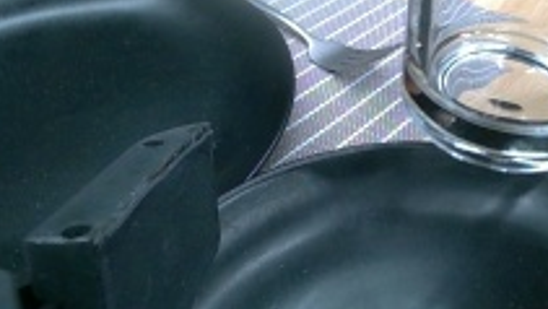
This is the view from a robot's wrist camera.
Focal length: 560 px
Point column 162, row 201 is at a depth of 74 millimetres.
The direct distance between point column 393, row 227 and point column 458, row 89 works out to 83 millimetres.
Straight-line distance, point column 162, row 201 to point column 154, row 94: 210 millimetres.
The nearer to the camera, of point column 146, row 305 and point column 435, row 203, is point column 146, row 305.
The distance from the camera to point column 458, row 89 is 127 millimetres.
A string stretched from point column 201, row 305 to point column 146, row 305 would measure 114 millimetres.
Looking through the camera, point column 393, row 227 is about 199 millimetres away.
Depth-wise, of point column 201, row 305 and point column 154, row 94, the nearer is point column 201, row 305.
